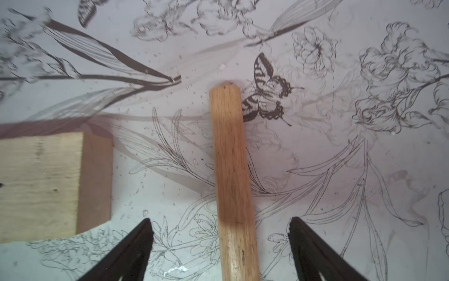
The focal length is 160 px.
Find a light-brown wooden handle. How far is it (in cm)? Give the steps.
Pixel: (234, 201)
Endpoints: (215, 185), (250, 182)
Size in the image = sqrt((250 - 215)^2 + (185 - 182)^2) = 35 px
True size: about 3.3 cm
Distance from the camera = focal length * true size / size in the image = 160 * 3.3 / 35 = 15.1 cm
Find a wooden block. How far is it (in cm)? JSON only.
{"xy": [56, 170], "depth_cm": 13.2}
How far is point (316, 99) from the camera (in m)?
0.18
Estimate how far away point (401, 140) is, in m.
0.17
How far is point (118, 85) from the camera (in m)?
0.19
